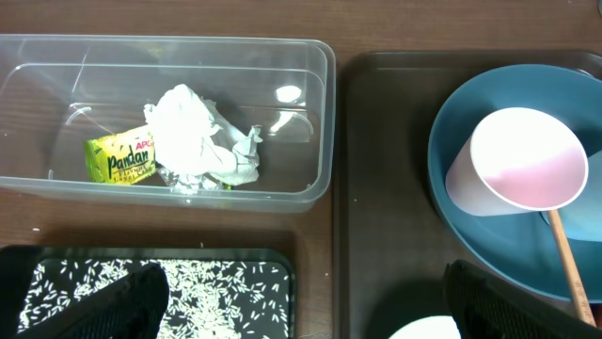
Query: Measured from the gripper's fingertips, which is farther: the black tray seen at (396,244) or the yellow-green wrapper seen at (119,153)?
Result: the yellow-green wrapper
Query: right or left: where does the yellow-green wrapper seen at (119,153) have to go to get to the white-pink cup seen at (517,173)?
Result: right
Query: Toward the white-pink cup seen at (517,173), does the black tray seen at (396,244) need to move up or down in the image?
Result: up
